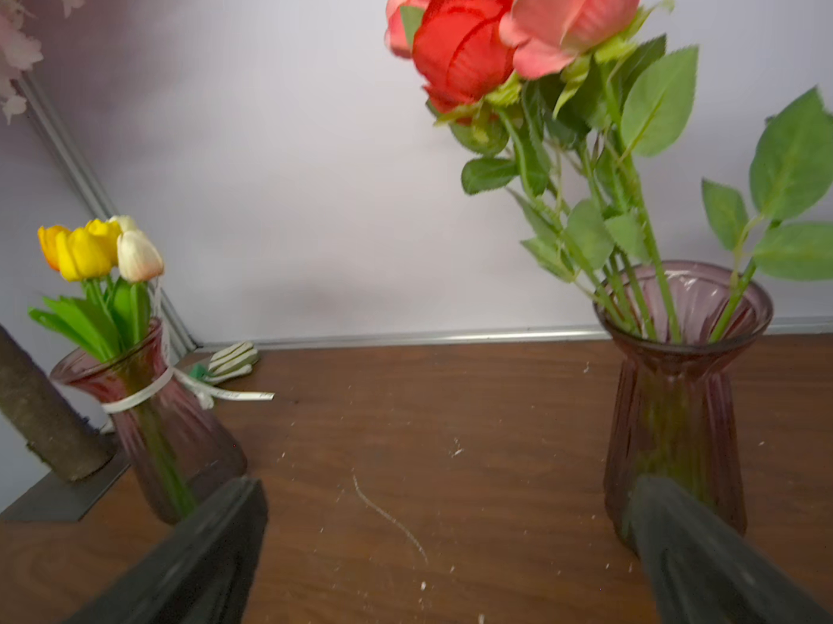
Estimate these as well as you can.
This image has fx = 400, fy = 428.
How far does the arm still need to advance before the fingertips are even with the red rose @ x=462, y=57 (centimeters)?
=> 20.0 cm.
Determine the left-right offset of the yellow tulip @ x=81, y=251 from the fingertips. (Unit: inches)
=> Left by 12.6 in.
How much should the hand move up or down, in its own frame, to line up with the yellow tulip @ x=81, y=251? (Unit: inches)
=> Down by 2.4 in.
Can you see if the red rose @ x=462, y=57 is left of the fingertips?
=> No.
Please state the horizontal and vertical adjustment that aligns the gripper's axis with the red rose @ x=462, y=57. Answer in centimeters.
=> Right by 2.0 cm; up by 8.8 cm.
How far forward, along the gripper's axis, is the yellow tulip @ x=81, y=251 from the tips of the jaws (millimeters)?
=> 272 mm.
